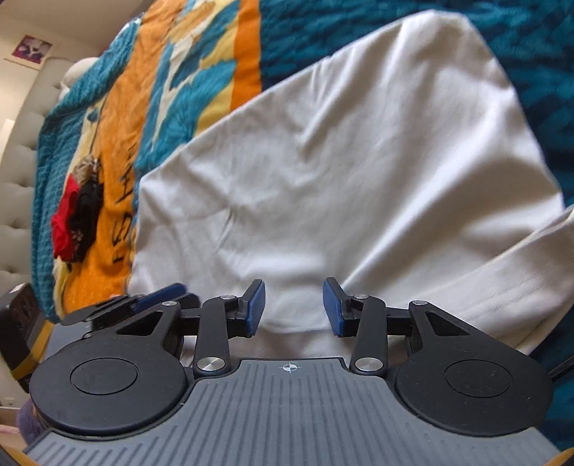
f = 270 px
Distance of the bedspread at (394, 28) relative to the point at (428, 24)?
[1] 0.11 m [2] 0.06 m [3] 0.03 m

[3]

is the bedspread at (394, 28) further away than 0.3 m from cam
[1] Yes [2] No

[2]

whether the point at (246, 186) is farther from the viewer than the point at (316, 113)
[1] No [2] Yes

[2]

